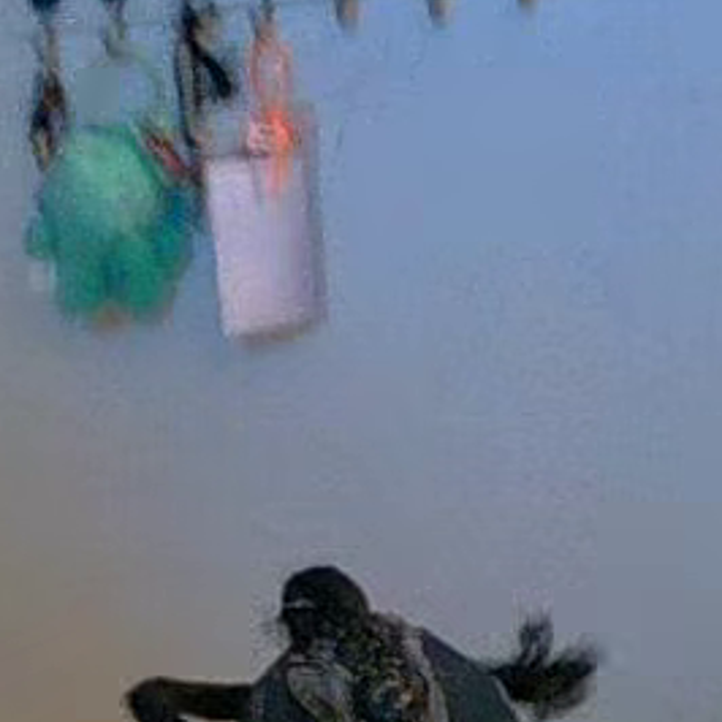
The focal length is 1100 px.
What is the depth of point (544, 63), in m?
0.446
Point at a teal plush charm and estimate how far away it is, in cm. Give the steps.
Location: (115, 213)
Edge pixels: (108, 126), (108, 316)
Span in pixels = 316 − 126 = 190 px
Real span ≈ 8.7 cm
Distance from the camera = focal length × real span ÷ span in pixels = 1100 × 8.7 ÷ 190 = 50.4 cm
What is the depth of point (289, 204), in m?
0.497
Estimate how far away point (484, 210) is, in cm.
47.0
